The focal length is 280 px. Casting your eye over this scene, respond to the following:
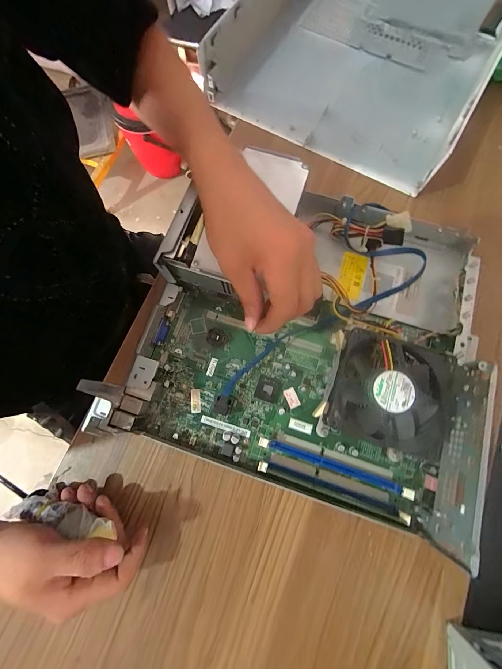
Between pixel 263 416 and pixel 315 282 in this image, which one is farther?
pixel 263 416

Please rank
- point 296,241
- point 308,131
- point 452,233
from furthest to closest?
1. point 308,131
2. point 452,233
3. point 296,241

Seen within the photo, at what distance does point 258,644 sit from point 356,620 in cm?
9.5

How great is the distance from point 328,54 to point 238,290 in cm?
47.3

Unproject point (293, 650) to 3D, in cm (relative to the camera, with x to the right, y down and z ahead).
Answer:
(3.9, 29.5, 27.4)

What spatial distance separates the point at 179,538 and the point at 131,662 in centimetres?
10.8

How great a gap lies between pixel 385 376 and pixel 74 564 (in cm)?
29.1

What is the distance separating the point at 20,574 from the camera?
0.728ft

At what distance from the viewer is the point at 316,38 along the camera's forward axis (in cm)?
42.6

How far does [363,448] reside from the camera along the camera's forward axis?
0.981 ft

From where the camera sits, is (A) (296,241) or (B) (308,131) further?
(B) (308,131)

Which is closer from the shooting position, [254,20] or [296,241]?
[296,241]

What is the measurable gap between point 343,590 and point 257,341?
257mm

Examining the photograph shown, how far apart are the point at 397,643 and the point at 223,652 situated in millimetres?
161

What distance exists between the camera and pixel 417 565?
28.3cm

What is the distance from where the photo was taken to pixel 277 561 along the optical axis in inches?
11.38

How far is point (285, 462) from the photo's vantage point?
29.9 cm

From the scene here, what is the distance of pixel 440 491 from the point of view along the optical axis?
0.27 meters

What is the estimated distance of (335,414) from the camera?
24.1 cm

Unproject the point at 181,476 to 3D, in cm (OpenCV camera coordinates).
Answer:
(-7.4, 14.9, 30.3)

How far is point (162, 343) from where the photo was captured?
32.5cm

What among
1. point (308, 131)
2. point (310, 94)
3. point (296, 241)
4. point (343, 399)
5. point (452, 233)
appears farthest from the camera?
point (310, 94)

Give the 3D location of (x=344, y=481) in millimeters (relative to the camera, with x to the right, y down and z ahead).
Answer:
(94, 148, 293)
